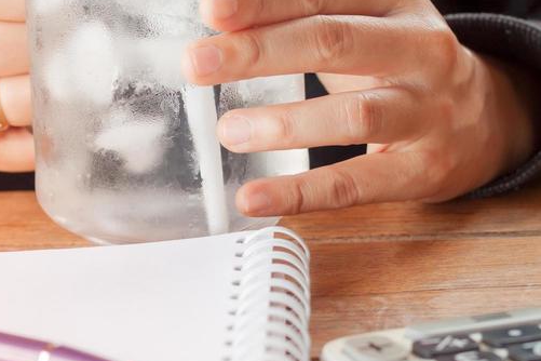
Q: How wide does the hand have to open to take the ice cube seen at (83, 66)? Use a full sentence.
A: A grasp on the ice cube seen at (83, 66) requires a jaw opening of about 2.2 cm.
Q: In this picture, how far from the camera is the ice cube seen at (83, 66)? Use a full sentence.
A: In camera coordinates, the ice cube seen at (83, 66) has a depth of 51.5 cm.
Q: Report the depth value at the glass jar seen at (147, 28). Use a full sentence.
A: In this image, the depth of the glass jar seen at (147, 28) is roughly 50.2 cm.
